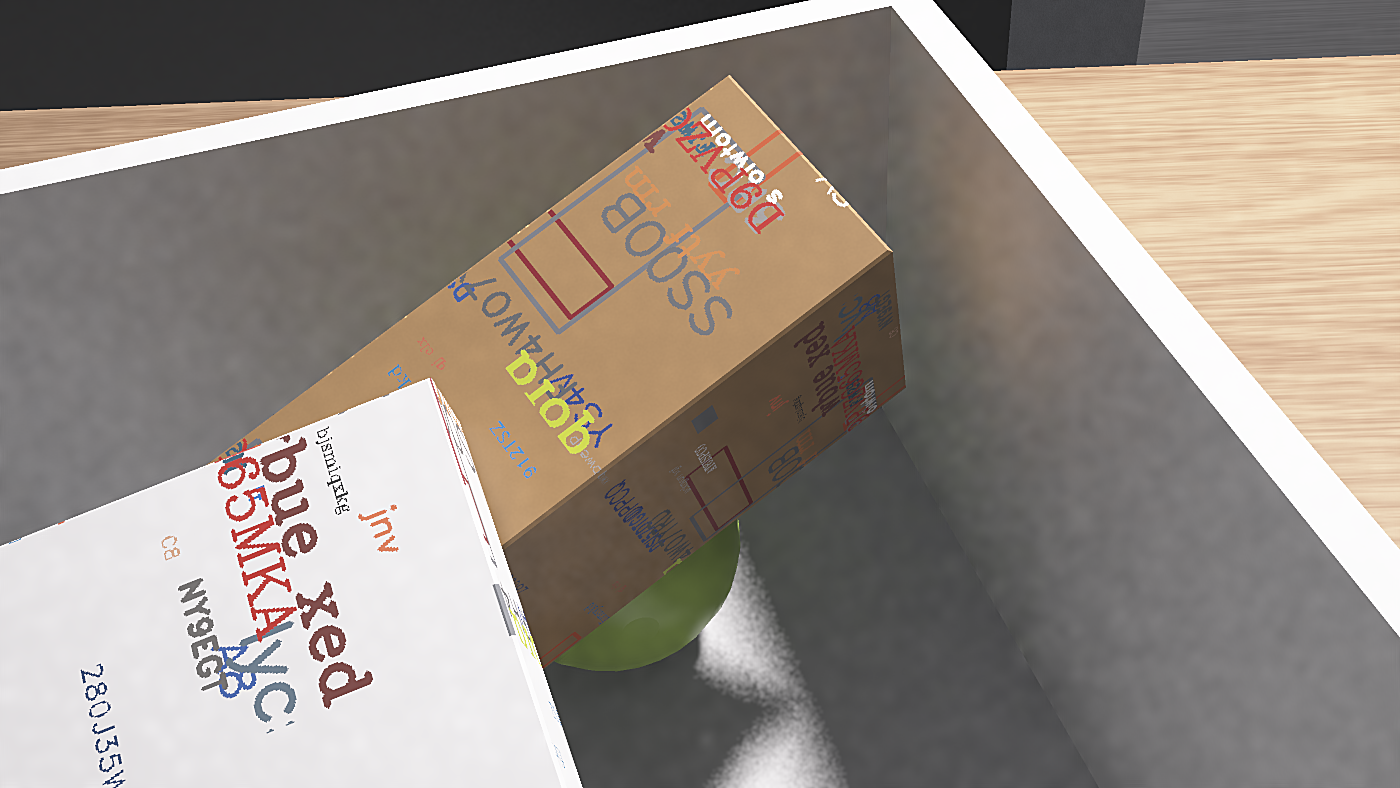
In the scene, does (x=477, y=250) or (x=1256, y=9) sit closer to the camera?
(x=477, y=250)

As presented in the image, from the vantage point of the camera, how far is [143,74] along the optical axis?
2.11 m

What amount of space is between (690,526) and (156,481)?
19.3 cm

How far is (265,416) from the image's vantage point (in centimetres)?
50.3

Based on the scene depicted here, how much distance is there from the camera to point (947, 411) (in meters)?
0.51

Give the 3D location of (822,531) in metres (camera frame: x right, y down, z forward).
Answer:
(0.042, 0.047, 0.542)

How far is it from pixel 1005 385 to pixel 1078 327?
0.06 m

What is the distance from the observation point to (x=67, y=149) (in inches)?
29.72

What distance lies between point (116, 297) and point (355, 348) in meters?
0.07

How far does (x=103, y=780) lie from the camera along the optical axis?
310 millimetres

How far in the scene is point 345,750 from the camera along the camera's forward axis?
307mm

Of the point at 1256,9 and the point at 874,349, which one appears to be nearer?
the point at 874,349

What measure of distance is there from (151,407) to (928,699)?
0.847 feet

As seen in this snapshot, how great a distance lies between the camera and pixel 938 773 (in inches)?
18.45

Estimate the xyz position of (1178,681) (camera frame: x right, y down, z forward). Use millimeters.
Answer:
(119, 71, 390)

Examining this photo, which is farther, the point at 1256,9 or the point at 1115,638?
the point at 1256,9

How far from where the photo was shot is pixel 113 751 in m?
0.31
